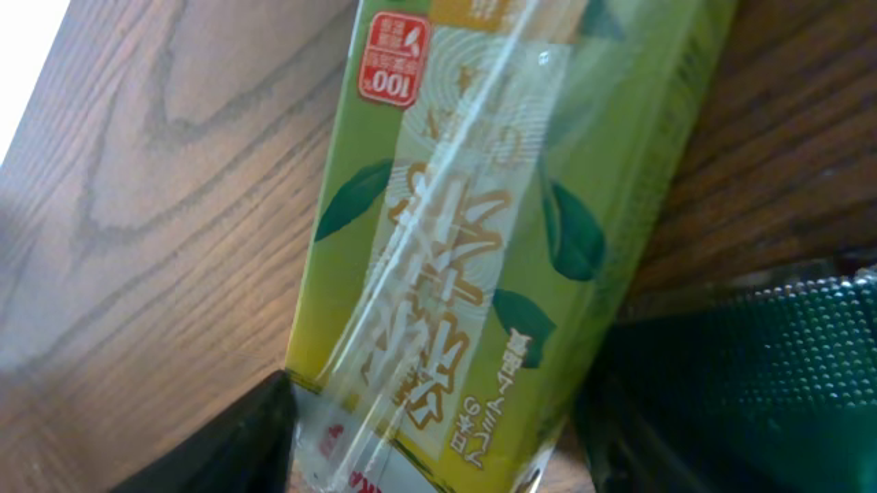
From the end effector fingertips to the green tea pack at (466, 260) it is 0.04 meters.
